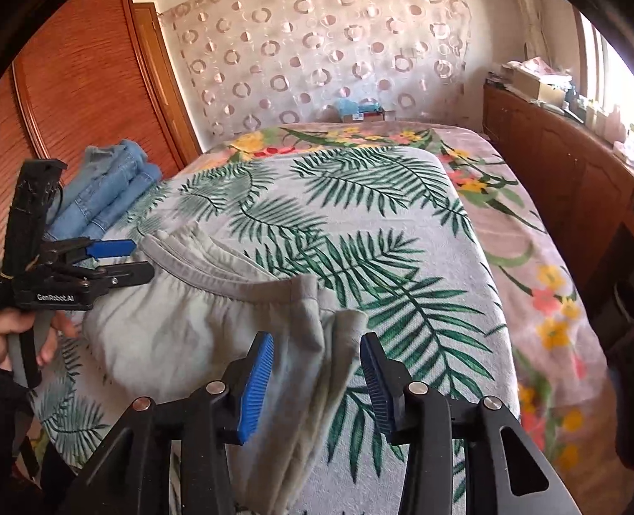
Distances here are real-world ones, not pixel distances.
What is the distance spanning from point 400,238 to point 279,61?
199.5cm

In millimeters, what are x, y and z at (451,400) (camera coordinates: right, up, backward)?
(46, -48, -69)

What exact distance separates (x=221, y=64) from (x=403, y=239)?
2192 millimetres

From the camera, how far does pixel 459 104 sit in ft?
4.826

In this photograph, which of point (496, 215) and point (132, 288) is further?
point (496, 215)

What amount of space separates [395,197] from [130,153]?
466 millimetres

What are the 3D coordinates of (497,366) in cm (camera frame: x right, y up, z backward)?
(10.5, -6.1, -11.2)

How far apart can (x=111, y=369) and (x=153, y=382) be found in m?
0.045

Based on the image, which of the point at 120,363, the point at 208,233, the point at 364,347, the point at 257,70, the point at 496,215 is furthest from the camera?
the point at 257,70

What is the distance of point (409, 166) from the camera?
29.0 centimetres

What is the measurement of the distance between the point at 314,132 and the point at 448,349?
128.5 centimetres

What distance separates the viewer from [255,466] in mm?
94

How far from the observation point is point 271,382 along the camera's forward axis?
0.122 meters

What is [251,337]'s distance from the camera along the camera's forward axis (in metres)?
0.139

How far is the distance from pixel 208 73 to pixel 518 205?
2233 millimetres

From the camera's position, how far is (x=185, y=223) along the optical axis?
289 millimetres

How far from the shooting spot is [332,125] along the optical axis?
1.271 metres

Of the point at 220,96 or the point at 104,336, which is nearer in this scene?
the point at 104,336

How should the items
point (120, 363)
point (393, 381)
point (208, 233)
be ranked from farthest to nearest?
point (208, 233) → point (120, 363) → point (393, 381)

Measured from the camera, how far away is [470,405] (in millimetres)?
66

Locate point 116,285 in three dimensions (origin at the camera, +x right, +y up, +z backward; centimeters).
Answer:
(-15.5, -1.9, -15.4)

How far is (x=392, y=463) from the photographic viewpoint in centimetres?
9.1

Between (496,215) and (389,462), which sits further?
(496,215)
